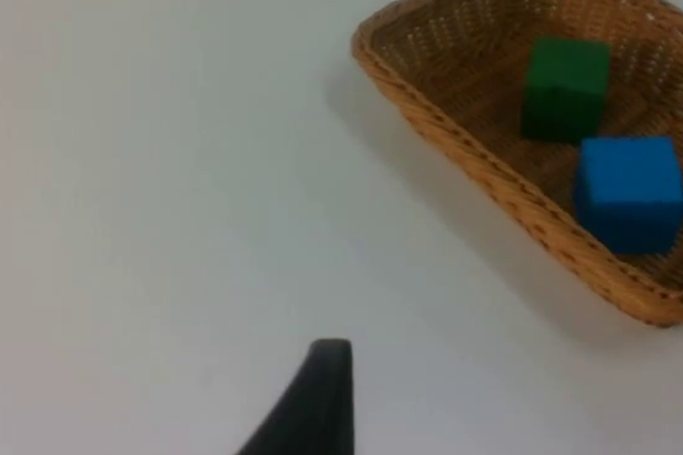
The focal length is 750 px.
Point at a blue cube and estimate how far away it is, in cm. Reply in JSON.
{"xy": [630, 193], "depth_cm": 41.7}
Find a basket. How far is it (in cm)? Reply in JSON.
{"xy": [444, 51], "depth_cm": 56.8}
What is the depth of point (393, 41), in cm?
53.4
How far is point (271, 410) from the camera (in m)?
0.412
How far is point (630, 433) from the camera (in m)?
0.397
